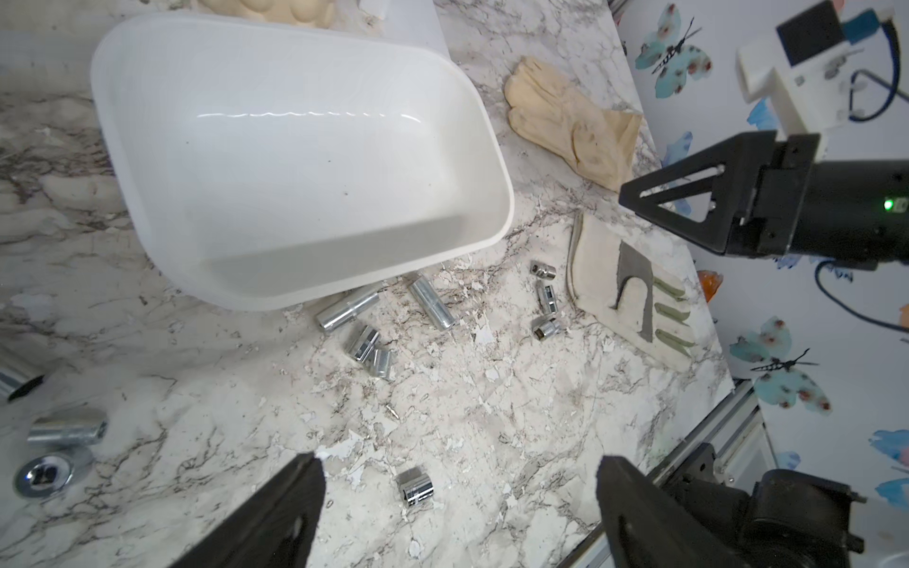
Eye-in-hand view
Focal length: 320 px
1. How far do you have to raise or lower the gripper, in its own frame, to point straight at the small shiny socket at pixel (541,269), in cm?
The gripper should go 5.8 cm down.
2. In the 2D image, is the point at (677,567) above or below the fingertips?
The point at (677,567) appears below the fingertips in the 2D image.
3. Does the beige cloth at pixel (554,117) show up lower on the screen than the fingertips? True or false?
False.
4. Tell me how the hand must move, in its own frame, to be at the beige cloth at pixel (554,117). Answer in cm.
Shift 12.9 cm right, 8.9 cm up and 41.6 cm forward.
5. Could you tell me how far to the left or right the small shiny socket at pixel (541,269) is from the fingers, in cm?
My estimate is 9.6 cm right.
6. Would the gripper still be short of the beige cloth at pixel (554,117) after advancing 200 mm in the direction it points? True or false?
True
